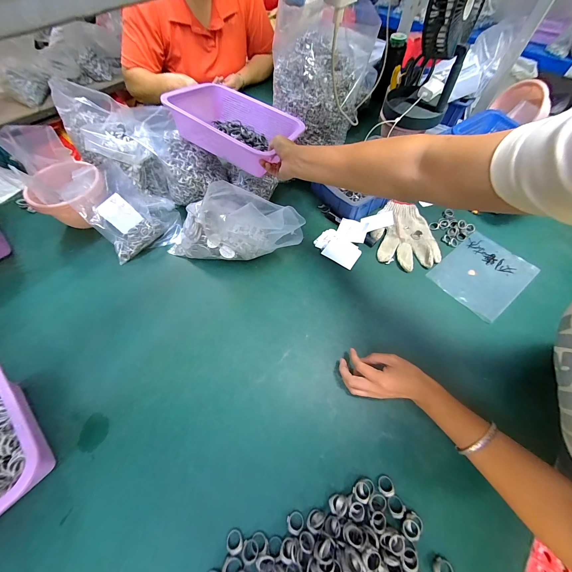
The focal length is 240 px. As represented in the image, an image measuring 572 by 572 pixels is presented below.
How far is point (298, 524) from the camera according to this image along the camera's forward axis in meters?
0.334

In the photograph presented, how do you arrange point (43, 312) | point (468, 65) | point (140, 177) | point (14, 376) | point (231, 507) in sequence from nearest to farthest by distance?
point (231, 507), point (14, 376), point (43, 312), point (140, 177), point (468, 65)

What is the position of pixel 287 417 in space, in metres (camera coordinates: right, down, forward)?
(0.002, 0.217, 0.402)

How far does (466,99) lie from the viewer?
2.454 ft

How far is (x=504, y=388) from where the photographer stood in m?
0.407

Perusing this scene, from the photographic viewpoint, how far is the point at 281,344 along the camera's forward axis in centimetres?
46.3

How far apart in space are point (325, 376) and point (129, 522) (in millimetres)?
351

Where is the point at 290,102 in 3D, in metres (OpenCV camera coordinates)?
(0.011, -0.419, 0.557)

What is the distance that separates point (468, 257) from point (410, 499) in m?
0.484

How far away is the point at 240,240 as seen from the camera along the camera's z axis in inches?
20.19

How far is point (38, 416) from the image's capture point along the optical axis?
0.407 metres

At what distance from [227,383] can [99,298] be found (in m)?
0.331

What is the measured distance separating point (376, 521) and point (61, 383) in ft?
1.808

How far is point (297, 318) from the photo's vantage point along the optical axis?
48.7 centimetres

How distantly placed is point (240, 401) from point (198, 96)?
675 millimetres

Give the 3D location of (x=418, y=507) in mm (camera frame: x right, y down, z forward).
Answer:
(186, 311, 342)

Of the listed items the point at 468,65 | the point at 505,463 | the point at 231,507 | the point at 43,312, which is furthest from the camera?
the point at 468,65

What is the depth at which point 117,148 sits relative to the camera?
550 mm

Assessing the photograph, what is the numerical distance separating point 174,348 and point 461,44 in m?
0.900

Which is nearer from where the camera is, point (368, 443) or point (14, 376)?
point (368, 443)

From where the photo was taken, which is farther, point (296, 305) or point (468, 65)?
point (468, 65)

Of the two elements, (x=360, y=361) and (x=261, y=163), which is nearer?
(x=360, y=361)

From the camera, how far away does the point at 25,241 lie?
586 mm
